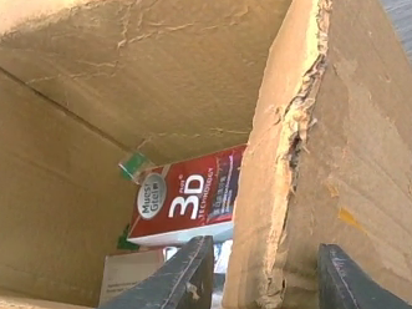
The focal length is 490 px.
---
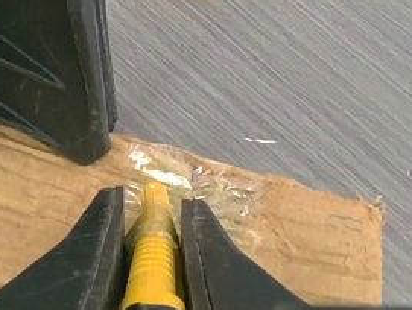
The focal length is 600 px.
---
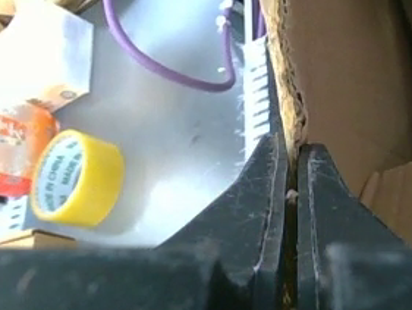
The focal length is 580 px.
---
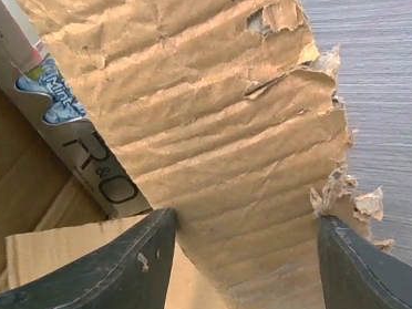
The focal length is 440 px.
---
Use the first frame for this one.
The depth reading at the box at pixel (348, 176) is 16.9 cm.
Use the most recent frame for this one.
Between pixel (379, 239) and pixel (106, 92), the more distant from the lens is pixel (379, 239).
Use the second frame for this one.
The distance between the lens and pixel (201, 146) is 41.1 cm.
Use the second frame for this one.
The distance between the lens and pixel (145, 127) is 40.6 cm.
